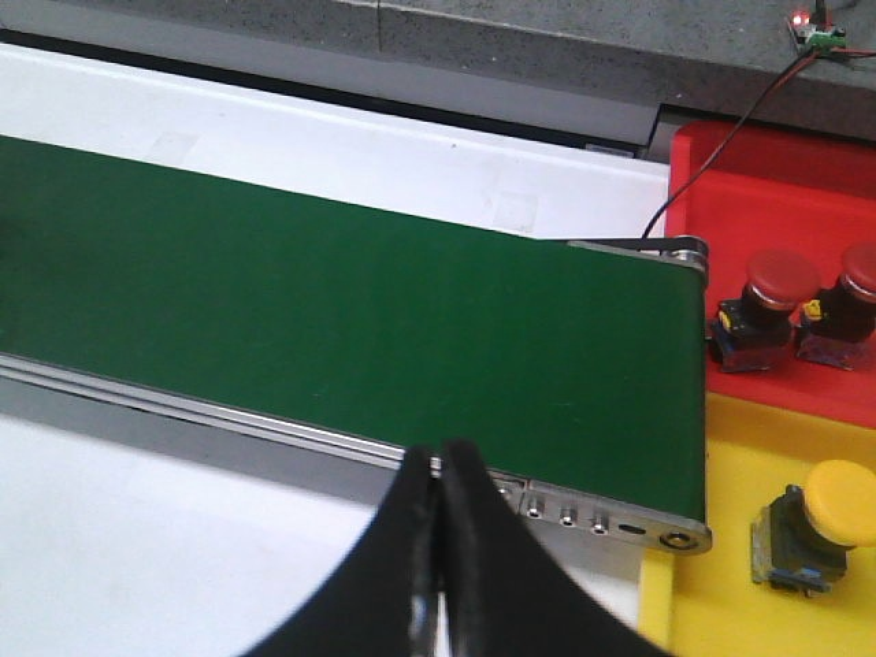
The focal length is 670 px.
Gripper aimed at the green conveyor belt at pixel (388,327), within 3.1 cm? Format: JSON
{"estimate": false}
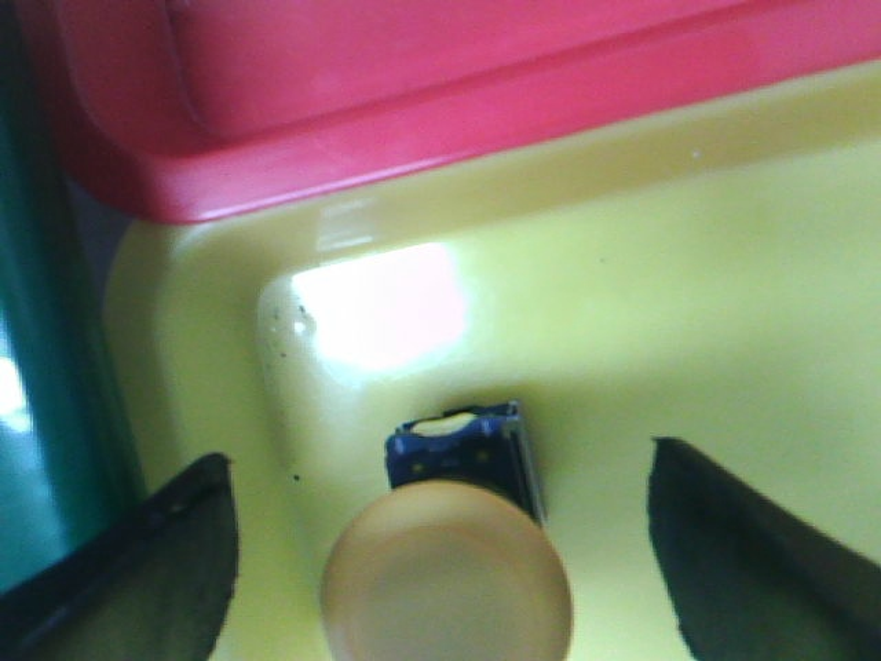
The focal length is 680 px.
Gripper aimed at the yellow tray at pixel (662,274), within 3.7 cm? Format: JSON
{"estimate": false}
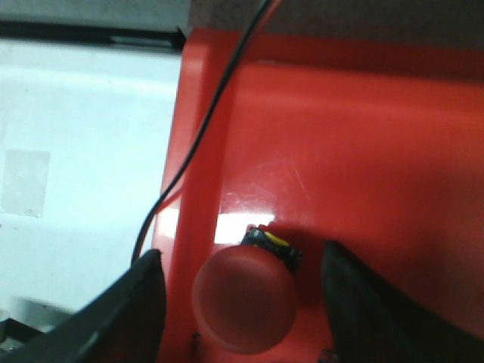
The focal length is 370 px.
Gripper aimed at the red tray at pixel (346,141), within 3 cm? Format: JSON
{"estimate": false}
